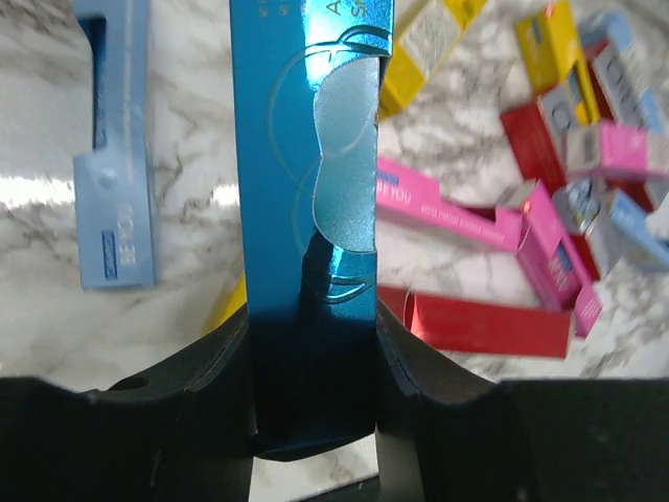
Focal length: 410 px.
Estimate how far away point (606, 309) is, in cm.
47.1
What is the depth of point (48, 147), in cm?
21.2
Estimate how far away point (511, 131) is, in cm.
37.7
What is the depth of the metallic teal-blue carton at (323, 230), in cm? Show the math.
True size ≈ 3.3 cm
Endpoints: (243, 230), (374, 230)
Size in the image = 374 − 243 = 131 px
Depth = focal length × true size ÷ size in the image = 410 × 3.3 ÷ 131 = 10.3 cm
